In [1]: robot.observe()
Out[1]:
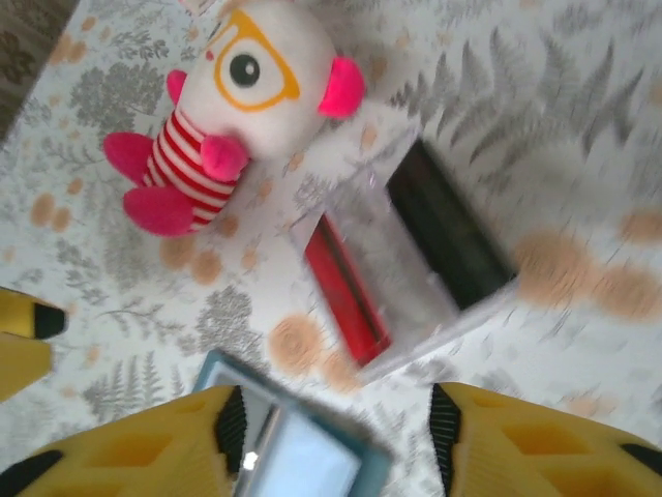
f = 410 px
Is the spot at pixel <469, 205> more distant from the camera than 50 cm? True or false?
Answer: false
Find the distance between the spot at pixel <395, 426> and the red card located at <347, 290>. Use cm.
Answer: 9.2
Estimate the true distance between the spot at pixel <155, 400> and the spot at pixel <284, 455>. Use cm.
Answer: 13.4
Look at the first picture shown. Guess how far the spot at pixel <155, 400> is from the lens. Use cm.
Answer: 33.1
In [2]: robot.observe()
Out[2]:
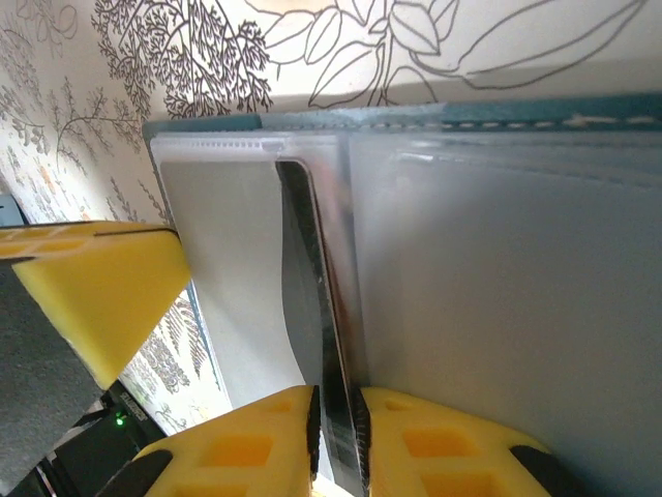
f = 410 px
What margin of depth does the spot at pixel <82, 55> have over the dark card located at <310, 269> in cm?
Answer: 5.7
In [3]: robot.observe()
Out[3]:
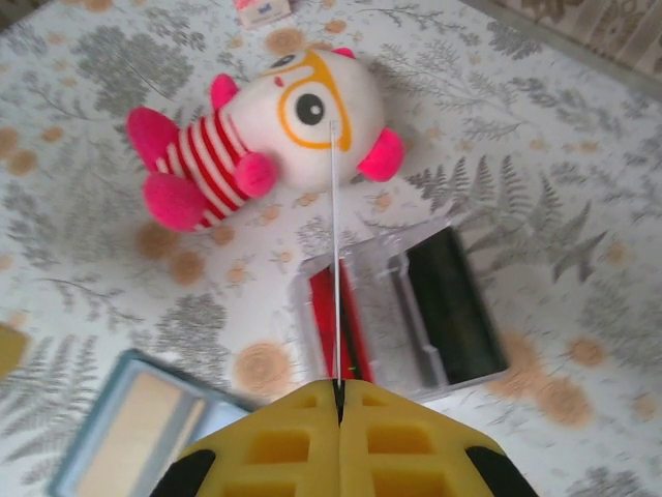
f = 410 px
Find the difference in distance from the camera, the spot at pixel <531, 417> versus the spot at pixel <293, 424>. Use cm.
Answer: 19.6
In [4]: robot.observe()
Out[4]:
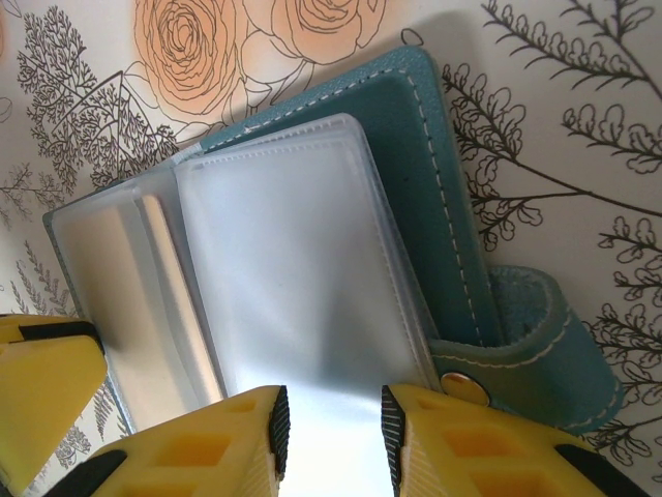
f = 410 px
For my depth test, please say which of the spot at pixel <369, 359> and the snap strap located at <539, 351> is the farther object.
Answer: spot at pixel <369, 359>
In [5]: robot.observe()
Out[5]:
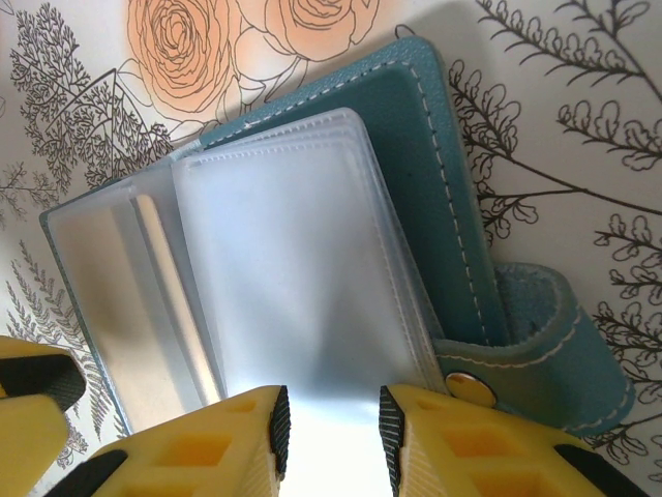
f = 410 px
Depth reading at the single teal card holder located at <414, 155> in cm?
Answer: 7.0
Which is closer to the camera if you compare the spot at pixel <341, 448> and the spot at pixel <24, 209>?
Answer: spot at pixel <341, 448>
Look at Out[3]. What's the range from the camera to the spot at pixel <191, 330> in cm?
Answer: 31.0
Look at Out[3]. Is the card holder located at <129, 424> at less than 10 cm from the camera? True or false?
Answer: false
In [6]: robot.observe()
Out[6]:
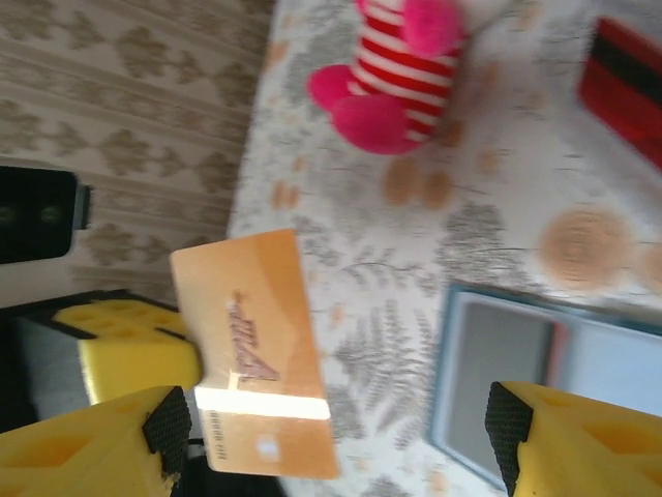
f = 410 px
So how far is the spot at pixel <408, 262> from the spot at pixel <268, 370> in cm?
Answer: 17.8
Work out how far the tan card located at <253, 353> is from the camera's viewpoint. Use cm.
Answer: 14.1
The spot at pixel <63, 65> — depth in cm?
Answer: 52.0
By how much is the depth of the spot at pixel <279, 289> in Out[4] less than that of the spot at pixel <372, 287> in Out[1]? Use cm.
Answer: 17.9
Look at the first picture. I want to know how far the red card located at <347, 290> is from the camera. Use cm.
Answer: 24.7
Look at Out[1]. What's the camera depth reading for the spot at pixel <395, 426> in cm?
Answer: 25.3
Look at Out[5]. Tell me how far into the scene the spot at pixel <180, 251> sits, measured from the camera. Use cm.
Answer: 10.9
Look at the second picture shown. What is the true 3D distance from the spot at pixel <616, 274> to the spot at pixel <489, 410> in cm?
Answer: 3.3
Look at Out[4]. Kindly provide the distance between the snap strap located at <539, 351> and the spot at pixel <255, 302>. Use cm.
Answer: 6.5
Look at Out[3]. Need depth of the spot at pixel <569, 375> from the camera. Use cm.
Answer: 27.3
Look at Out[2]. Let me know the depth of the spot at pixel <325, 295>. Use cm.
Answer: 8.0
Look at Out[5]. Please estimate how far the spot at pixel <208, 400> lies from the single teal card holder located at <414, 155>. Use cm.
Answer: 9.8
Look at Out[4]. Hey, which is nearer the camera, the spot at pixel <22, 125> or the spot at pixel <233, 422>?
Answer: spot at pixel <233, 422>
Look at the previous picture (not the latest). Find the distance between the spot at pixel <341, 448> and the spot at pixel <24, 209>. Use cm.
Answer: 16.2
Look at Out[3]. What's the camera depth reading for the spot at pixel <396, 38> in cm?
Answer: 40.4
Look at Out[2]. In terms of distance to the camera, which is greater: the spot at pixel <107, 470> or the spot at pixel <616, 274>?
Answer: spot at pixel <107, 470>
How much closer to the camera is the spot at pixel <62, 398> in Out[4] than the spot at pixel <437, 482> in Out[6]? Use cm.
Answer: 13.9
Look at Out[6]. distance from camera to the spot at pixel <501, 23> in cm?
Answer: 25.1
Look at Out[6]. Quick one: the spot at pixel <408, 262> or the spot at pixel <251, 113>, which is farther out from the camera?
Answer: spot at pixel <251, 113>
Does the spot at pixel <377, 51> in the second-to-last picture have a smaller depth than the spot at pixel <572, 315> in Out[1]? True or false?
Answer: true
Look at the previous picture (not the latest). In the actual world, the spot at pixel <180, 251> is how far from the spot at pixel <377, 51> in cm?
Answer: 7.2
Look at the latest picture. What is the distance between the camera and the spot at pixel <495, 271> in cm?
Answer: 23.7
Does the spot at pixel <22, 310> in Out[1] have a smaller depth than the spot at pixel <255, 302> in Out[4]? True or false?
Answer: false
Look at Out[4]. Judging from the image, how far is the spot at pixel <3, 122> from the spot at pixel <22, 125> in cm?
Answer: 1.5
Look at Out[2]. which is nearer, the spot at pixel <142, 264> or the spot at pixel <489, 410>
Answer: spot at pixel <489, 410>
